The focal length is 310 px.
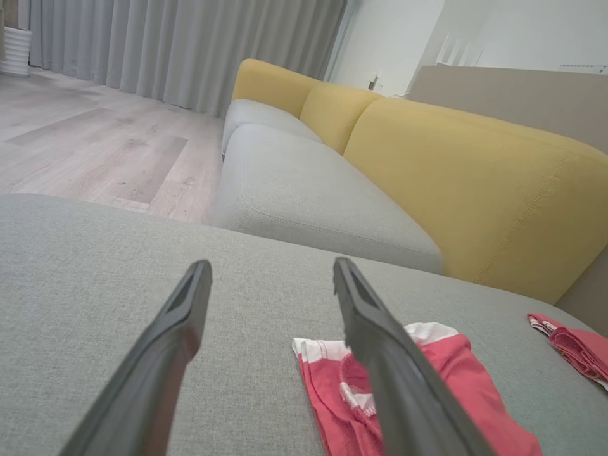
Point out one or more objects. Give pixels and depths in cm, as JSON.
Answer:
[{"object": "folded garment", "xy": [451, 363], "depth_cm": 26.3}]

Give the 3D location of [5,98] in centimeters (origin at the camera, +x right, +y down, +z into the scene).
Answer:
(-189.0, -83.4, 174.1)

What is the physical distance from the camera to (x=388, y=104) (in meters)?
1.47

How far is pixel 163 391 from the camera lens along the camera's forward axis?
0.199 ft

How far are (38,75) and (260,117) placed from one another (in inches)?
96.72

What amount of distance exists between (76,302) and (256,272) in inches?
7.32

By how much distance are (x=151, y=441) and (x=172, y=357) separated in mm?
18

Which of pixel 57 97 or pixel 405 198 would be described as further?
pixel 57 97

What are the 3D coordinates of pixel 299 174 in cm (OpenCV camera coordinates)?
(-1.4, -15.2, 89.6)

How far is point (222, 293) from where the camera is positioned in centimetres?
30.6

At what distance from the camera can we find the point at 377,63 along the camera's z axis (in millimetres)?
2344

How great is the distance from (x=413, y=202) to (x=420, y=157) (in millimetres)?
165

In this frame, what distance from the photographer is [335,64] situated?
326.7 cm

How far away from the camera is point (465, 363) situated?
0.887 feet

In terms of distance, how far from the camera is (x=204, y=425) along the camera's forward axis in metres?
0.19

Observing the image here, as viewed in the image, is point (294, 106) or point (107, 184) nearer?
point (107, 184)

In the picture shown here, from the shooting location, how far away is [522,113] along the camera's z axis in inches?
44.80

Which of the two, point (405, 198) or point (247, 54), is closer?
point (405, 198)
